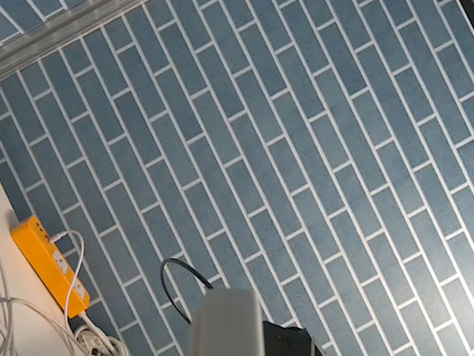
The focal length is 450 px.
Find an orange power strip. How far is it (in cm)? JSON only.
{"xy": [55, 271], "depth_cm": 67.7}
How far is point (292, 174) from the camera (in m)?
0.767
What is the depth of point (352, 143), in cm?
76.6
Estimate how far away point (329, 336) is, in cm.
77.2
